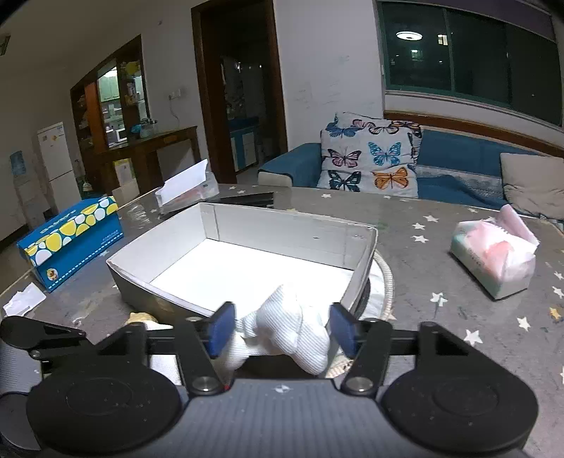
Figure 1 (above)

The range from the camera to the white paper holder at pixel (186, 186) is 52 cm.
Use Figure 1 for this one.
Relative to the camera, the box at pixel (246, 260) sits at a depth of 38 cm.
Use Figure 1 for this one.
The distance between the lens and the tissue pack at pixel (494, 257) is 25 cm.
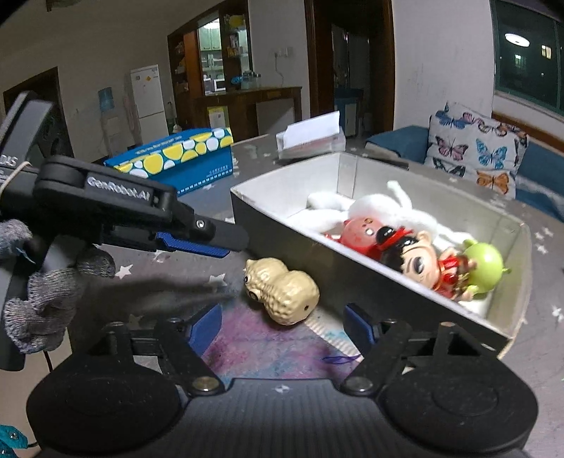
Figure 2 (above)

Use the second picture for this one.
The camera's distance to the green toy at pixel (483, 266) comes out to 19 cm.
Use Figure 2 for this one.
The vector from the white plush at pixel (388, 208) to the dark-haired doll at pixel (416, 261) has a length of 9 cm.
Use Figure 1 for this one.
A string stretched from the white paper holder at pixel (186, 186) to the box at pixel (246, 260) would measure 25 cm.
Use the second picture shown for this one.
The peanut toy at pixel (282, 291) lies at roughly 20 cm from the camera.
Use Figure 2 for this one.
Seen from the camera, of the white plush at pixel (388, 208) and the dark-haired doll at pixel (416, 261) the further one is the white plush.
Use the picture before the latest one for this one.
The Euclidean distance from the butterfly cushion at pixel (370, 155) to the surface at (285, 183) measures 58 cm.
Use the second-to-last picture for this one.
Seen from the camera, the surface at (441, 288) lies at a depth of 29 cm.
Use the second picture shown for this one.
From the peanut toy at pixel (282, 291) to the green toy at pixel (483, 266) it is 18 cm.
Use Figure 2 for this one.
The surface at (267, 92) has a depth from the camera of 207 cm.
